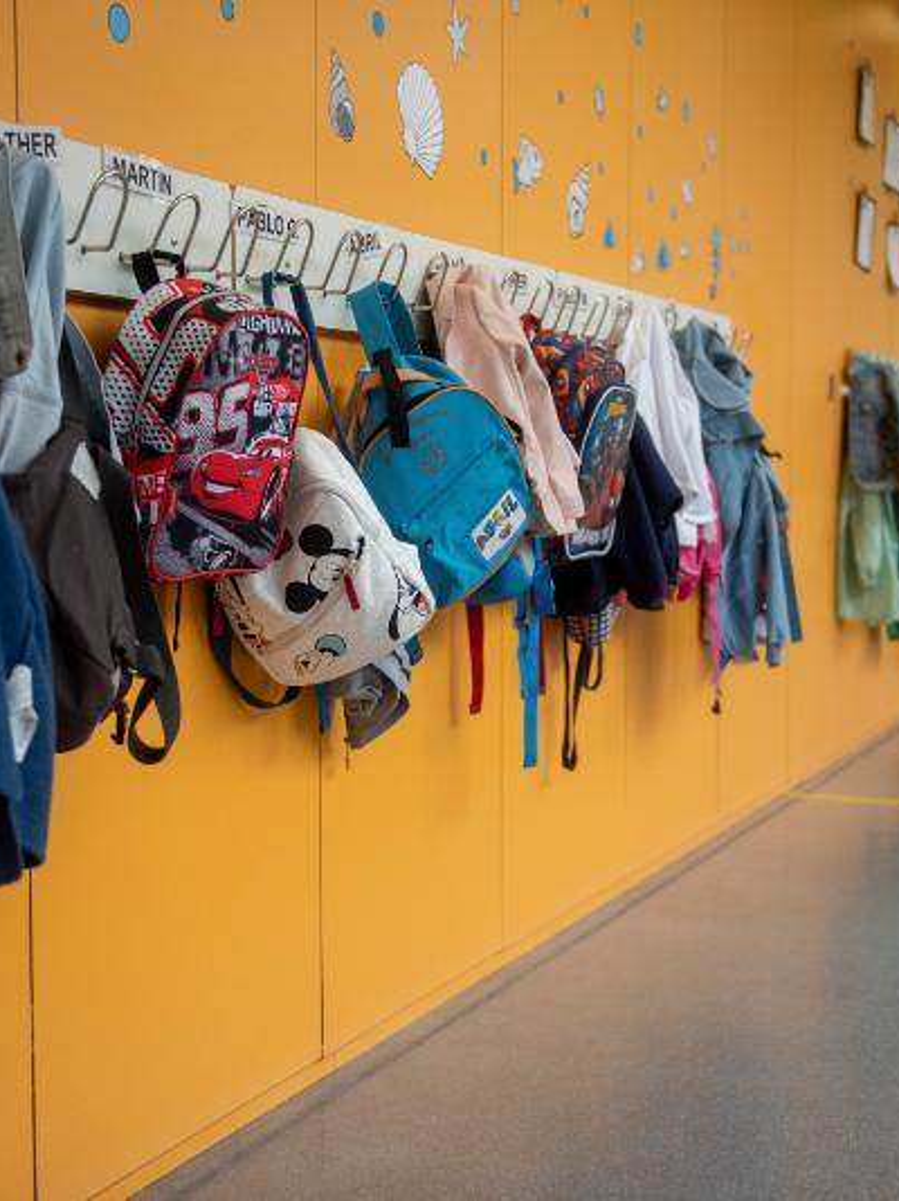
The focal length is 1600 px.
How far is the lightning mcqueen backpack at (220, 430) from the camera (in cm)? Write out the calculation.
Edge pixels: (218, 283), (164, 582)
Physical span ≈ 39.5 cm
Span in the image = √((218 - 164)² + (582 - 283)²) = 304 px
Distance = focal length · physical span / span in the image = 1600 · 39.5 / 304 = 207.9 cm
